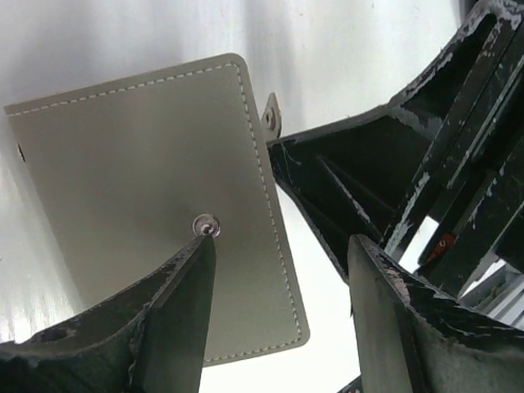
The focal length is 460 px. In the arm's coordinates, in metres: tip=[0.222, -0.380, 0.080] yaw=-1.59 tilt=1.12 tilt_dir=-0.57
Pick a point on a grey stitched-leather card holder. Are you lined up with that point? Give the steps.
Grey stitched-leather card holder: at (143, 149)
Where the gripper would land, going straight down: (263, 243)
Offset right in the image ~ -0.032 m
Offset up in the image ~ 0.031 m
Image right, in the arm's axes = (cos(yaw), sin(yaw)) = (cos(-1.59), sin(-1.59)) = (-0.019, -1.000)
Image up, in the arm's axes = (-sin(yaw), cos(yaw)) = (1.000, -0.019)
Move = offset right * image right + offset up * image up = -0.032 * (-0.019, -1.000) + 0.031 * (1.000, -0.019) = (0.032, 0.031) m
Goal = tip + move = (0.222, -0.380) + (0.032, 0.031) = (0.254, -0.349) m
Length of the move = sqrt(0.032**2 + 0.031**2) = 0.045 m
Lined up (within 0.02 m)? 0.045 >= 0.02, so no
